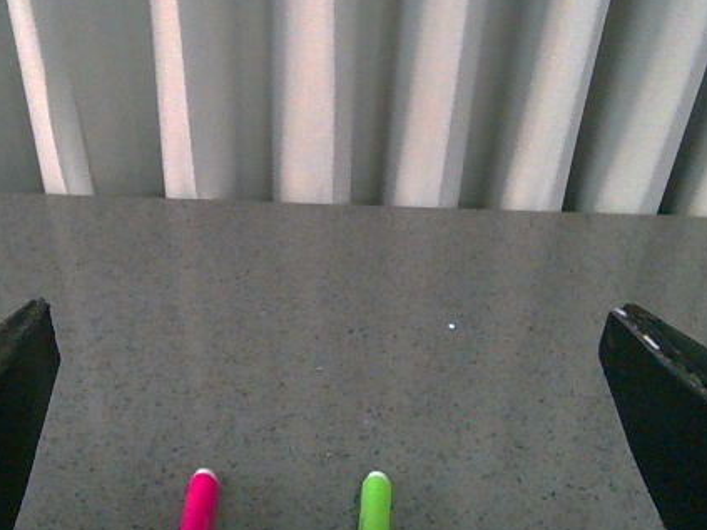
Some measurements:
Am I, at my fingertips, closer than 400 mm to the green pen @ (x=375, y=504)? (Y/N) Y.
